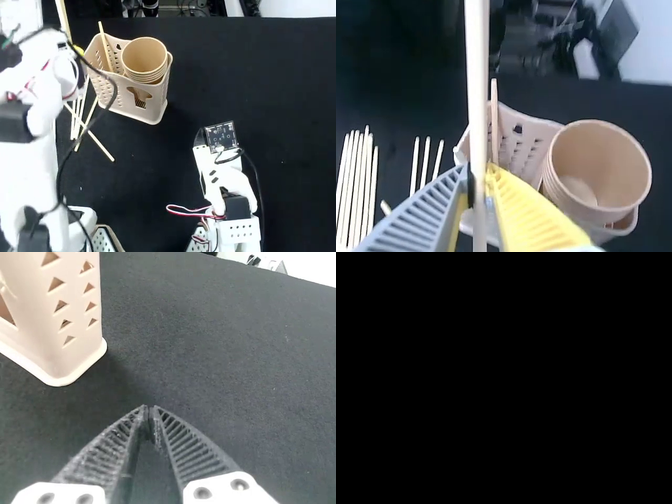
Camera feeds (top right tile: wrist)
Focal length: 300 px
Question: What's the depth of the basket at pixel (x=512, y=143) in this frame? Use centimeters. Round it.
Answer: 32 cm.

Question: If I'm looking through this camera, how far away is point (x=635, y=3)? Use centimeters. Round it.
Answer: 114 cm.

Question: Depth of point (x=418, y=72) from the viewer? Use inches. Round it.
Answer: 19 in.

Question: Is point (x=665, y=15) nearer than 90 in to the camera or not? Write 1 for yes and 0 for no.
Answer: 1

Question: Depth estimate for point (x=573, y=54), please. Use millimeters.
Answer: 1414 mm.

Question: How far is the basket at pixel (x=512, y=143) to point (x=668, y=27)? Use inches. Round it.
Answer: 36 in.

